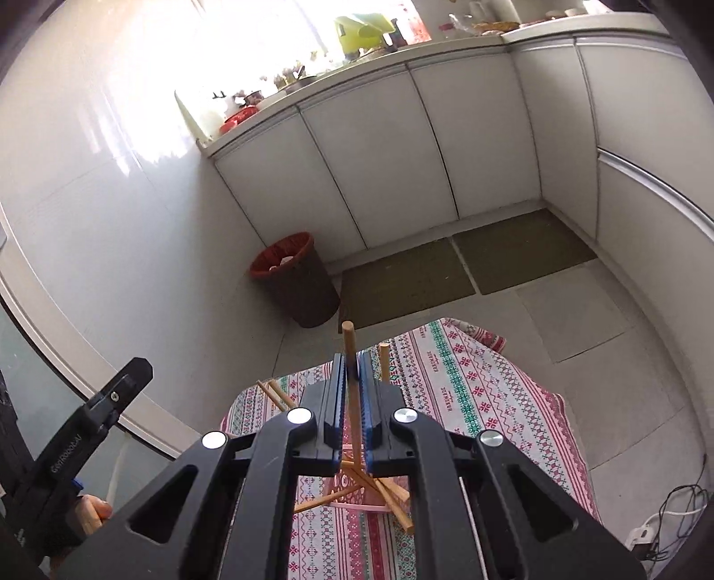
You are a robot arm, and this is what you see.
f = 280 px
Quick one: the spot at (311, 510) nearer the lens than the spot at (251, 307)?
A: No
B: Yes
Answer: B
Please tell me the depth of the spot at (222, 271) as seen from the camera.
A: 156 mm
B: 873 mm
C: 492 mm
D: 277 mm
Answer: B
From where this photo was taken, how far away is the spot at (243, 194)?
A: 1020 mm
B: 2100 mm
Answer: A
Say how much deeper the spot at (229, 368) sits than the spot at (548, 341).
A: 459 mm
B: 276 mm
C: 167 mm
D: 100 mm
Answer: C
